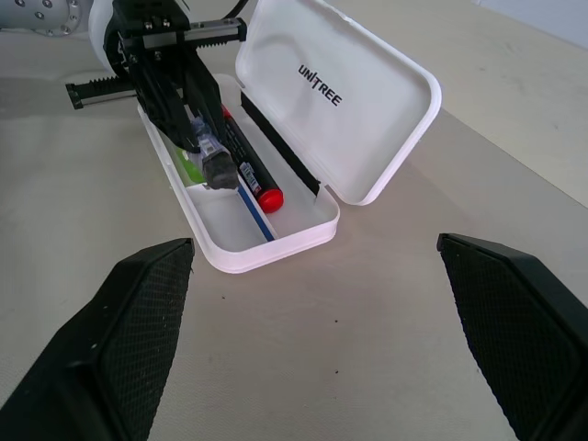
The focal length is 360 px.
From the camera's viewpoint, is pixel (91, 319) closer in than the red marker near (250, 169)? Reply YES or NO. YES
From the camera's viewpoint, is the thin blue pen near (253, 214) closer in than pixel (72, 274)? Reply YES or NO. NO
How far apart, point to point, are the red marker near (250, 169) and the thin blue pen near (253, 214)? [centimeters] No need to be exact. Just about 3 centimeters.
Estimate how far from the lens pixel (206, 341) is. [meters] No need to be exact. It's about 0.17 meters away.
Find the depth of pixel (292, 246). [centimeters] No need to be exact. It's 21 centimeters away.
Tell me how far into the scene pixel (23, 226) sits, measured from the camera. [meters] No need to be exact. 0.21 meters.
